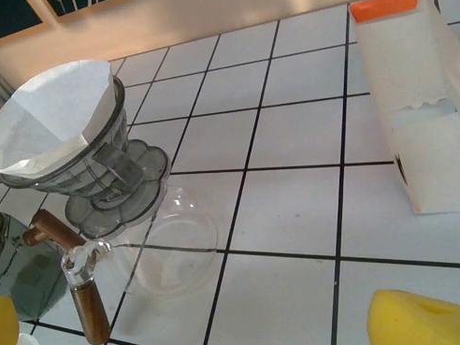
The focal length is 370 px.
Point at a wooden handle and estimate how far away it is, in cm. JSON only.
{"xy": [85, 294], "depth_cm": 28.9}
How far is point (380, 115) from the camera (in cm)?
27.5
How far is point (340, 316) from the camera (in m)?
0.277
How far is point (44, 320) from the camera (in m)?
0.396
